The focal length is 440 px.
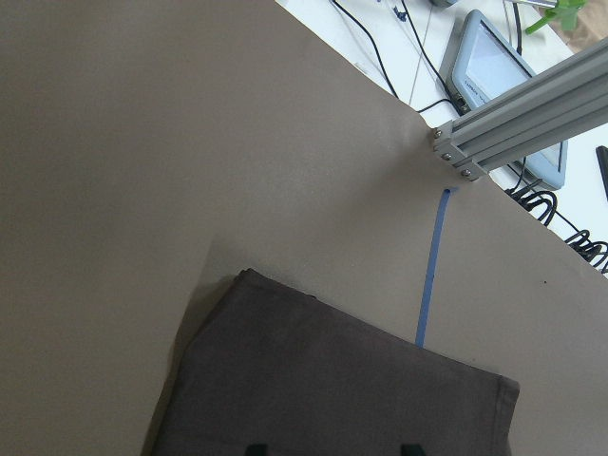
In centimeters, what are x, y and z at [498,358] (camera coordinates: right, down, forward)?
(19.4, 12.9, 44.3)

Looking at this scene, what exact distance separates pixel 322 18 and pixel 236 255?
1.371 ft

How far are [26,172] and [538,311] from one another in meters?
0.51

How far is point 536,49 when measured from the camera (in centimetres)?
95.6

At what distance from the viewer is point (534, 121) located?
393 millimetres

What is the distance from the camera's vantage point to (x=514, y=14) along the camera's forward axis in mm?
940

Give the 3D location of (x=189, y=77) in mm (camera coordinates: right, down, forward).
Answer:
(-86, -114, 330)

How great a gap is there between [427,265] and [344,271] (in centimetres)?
10.3

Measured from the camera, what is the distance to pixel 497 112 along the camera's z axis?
406mm

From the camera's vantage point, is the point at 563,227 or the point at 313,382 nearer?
the point at 313,382

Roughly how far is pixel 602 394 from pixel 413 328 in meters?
0.33

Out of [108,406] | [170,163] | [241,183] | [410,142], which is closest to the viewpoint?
[108,406]

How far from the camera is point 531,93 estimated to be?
0.38m

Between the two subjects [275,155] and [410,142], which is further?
[410,142]

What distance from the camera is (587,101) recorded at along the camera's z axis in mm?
360

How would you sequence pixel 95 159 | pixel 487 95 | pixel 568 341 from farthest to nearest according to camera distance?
pixel 487 95 → pixel 568 341 → pixel 95 159

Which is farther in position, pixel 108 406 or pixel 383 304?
pixel 383 304

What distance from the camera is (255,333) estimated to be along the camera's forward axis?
30.3 cm

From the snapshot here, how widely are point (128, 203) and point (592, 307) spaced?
58.6cm

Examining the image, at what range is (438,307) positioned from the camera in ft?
1.36

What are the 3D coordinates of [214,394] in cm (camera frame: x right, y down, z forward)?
(-5.7, 10.3, 27.7)

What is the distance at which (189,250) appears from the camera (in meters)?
0.29

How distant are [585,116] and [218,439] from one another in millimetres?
383
